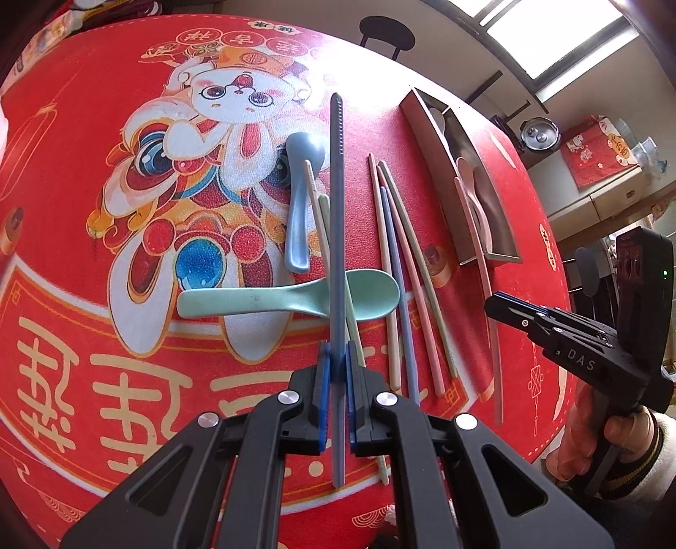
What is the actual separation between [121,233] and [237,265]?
0.092 m

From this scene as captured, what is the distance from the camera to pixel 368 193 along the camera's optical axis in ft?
0.767

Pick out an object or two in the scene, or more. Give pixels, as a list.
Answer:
- blue chopstick [336,236]

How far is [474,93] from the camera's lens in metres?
1.046

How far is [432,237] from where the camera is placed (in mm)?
254

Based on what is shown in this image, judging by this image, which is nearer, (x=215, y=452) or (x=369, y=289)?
(x=215, y=452)

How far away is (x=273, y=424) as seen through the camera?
0.220ft

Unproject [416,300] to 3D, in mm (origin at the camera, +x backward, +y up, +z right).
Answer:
(-217, -17, 70)

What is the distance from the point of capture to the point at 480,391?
22.5 centimetres

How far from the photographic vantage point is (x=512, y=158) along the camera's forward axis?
0.516 meters

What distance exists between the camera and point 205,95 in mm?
191

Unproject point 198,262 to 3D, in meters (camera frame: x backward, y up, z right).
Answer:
(-0.154, 0.012, -0.090)

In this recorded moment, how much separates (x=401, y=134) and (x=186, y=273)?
30.0 cm

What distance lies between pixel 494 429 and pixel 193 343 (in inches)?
12.28

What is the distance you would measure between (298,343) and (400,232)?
0.444 ft

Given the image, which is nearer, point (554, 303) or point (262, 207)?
point (262, 207)

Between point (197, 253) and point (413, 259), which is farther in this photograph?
point (413, 259)

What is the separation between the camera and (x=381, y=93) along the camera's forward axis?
0.320m
